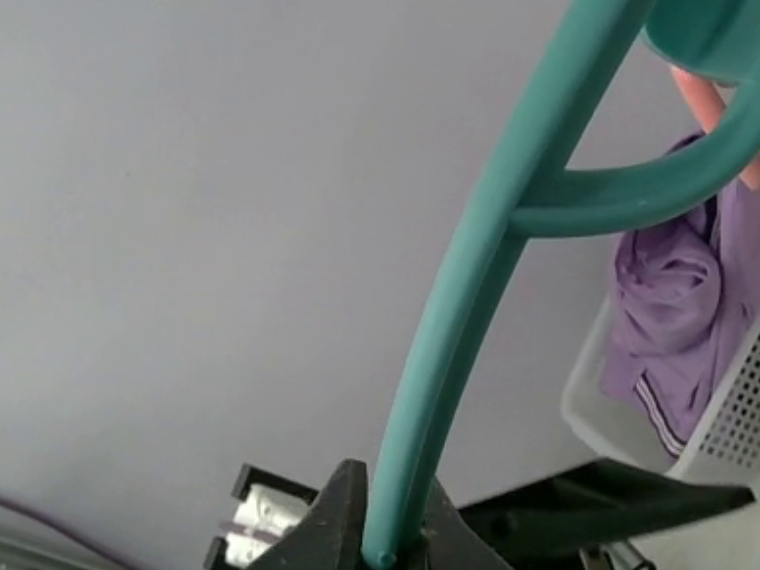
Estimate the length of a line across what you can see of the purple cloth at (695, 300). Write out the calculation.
True span ≈ 12.5 cm
Opposite edges: (616, 256), (747, 330)
Span in pixels = √((747 - 616)² + (330 - 256)²) = 150 px
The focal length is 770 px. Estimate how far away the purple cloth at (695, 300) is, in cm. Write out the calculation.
Distance = focal length · true span / span in pixels = 770 · 12.5 / 150 = 64.2 cm
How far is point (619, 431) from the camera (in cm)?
80.5
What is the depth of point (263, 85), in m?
0.80
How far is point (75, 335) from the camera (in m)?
0.83
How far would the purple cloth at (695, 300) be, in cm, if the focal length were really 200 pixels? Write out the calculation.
Distance = focal length · true span / span in pixels = 200 · 12.5 / 150 = 16.7 cm
